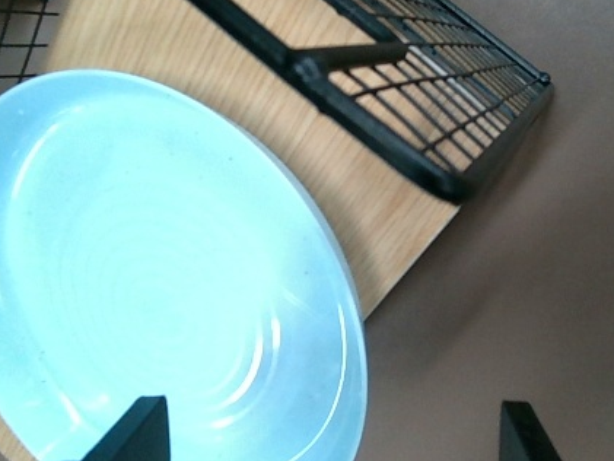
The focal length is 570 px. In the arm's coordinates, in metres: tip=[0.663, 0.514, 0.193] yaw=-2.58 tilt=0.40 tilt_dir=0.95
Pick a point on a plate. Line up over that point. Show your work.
Plate: pixel (134, 253)
Where the gripper would land: (363, 380)
Gap right in the picture ≈ -0.097 m
Gap up in the picture ≈ 0.029 m
Picture right, in the arm's axes = (cos(yaw), sin(yaw)) = (cos(-2.58), sin(-2.58)) = (-0.846, -0.533)
Picture up, in the arm's axes = (-sin(yaw), cos(yaw)) = (0.533, -0.846)
Move = gap right × picture right + gap up × picture up = -0.097 × (-0.846, -0.533) + 0.029 × (0.533, -0.846) = (0.098, 0.027) m
New position = tip + move = (0.663, 0.514) + (0.098, 0.027) = (0.761, 0.541) m
Distance to move = √(0.098² + 0.027²) = 0.102 m
Lined up before the move (within 0.02 m)? 0.102 ≥ 0.02, so no
